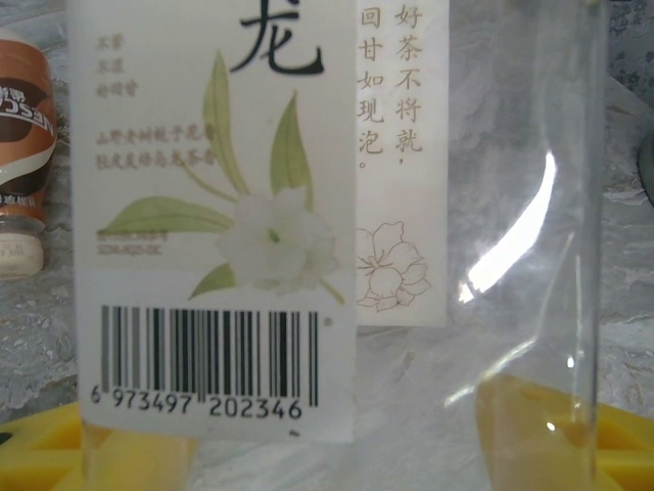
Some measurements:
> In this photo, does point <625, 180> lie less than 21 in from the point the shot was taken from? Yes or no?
Yes.
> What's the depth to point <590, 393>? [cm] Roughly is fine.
28
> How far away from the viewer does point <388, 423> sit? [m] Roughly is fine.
0.07
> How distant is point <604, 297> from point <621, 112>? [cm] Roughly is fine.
27
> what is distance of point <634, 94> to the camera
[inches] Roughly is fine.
19
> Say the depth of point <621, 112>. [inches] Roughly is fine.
18
